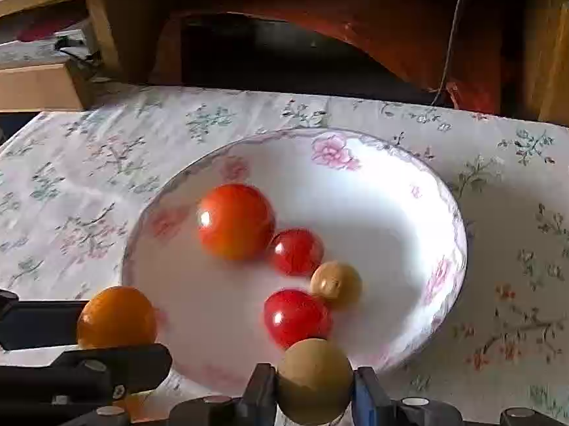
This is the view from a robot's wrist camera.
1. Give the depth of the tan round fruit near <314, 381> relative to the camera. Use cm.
13.5 cm or so.
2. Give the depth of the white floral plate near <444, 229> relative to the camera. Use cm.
25.0 cm or so.
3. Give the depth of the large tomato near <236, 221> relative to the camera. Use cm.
25.6 cm or so.
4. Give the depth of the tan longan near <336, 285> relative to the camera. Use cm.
23.4 cm or so.
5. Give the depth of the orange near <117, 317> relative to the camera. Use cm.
17.5 cm or so.
